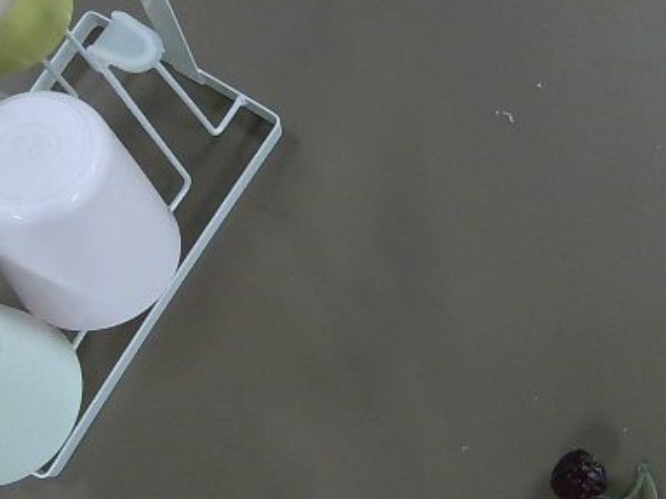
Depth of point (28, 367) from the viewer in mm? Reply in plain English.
The camera is 306mm from point (28, 367).
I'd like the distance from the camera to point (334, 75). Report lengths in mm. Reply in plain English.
About 466mm from the camera.
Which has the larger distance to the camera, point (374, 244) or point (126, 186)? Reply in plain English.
Point (374, 244) is further.
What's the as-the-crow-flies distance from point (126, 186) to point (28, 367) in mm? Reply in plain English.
Around 78mm.
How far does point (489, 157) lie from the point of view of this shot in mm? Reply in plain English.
Roughly 452mm.
